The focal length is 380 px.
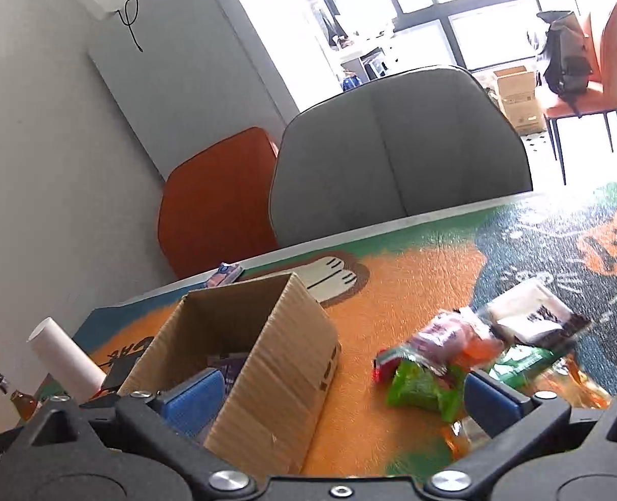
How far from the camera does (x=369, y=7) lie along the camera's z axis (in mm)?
2515

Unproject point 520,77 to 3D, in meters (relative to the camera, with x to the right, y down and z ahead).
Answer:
(1.287, -1.120, 1.923)

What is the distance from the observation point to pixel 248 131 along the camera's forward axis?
91.3cm

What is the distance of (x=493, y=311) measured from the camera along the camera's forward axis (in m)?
0.277

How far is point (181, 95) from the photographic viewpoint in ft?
3.128

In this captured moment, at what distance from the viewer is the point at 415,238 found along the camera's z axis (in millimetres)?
454

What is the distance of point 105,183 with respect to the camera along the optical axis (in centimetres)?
98.2

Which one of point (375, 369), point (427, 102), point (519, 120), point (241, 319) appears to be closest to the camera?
point (375, 369)

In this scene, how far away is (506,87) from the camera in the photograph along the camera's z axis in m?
2.008

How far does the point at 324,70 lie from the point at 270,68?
34.8cm

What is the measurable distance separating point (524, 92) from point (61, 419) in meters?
2.575

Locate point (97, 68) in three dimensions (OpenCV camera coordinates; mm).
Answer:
(-683, -591, 973)

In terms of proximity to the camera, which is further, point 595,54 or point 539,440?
point 595,54

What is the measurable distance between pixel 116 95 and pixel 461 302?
3.723ft

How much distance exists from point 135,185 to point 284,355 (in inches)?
39.33

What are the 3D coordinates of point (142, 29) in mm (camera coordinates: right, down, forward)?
(-470, -620, 847)

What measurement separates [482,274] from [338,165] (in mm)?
396

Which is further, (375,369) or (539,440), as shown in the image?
(375,369)

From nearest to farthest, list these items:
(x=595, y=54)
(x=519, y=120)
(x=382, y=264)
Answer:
1. (x=382, y=264)
2. (x=595, y=54)
3. (x=519, y=120)

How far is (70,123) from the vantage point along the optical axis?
89.2cm

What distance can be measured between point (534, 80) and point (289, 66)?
5.987 ft

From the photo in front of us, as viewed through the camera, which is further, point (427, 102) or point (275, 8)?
point (275, 8)

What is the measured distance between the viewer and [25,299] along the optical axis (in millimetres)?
723
